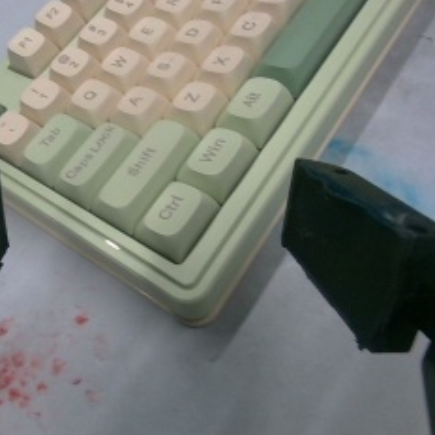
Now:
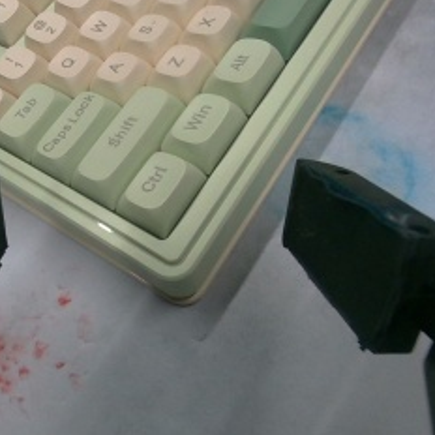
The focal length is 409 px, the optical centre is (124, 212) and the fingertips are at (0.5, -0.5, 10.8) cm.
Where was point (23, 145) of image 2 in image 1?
[47, 171]
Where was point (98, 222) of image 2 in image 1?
[117, 246]
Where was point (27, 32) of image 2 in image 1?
[51, 65]
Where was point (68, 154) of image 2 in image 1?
[89, 182]
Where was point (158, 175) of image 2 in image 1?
[174, 203]
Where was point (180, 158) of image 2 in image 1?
[196, 188]
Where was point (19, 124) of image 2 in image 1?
[44, 152]
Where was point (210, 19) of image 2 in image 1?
[224, 58]
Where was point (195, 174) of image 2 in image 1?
[210, 204]
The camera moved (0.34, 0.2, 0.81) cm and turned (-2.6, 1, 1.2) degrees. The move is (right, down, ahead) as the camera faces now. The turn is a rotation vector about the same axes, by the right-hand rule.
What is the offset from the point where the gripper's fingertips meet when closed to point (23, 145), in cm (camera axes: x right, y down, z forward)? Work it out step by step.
Match in image 1: (47, 171)
Lens distortion: small
Without the rotation = (47, 171) rotated by (2.6, -1, -1.2) degrees = (38, 154)
Disparity in x = 38 − 23 = 15 px
Pixels from centre = 38 − 124 = -86 px
Depth = (focal length × move right − pixels from centre × move ahead) ÷ disparity = (409 × 0.34 − (-86) × 0.81) ÷ 15 = (139.06 − (-69.66)) ÷ 15 = 208.72 ÷ 15 = 13.9 cm
Right of the camera = (x − centre x) × depth ÷ focal length = (23 − 124) × 13.9 ÷ 409 = -3.4 cm
Down from the camera = (y − centre y) × depth ÷ focal length = (145 − 212) × 13.9 ÷ 409 = -2.3 cm
From the fingertips = (right, down, depth) − fingertips = (-3.4, -2.3, 13.9) − (0.5, -0.5, 10.8) = (-3.9, -1.8, 3.1) cm
Between the fingers? no
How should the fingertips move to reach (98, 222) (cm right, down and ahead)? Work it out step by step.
Match in image 1: (117, 246)
Lens distortion: small
Without the rotation = (117, 246) rotated by (2.6, -1, -1.2) degrees = (110, 228)
Disparity in x = 110 − 98 = 12 px
Pixels from centre = 110 − 124 = -14 px
Depth = (focal length × move right − pixels from centre × move ahead) ÷ disparity = (409 × 0.34 − (-14) × 0.81) ÷ 12 = (139.06 − (-11.34)) ÷ 12 = 150.4 ÷ 12 = 12.5 cm
Right of the camera = (x − centre x) × depth ÷ focal length = (98 − 124) × 12.5 ÷ 409 = -0.8 cm
Down from the camera = (y − centre y) × depth ÷ focal length = (222 − 212) × 12.5 ÷ 409 = 0.3 cm
From the fingertips = (right, down, depth) − fingertips = (-0.8, 0.3, 12.5) − (0.5, -0.5, 10.8) = (-1.3, 0.8, 1.7) cm
Between the fingers? maybe
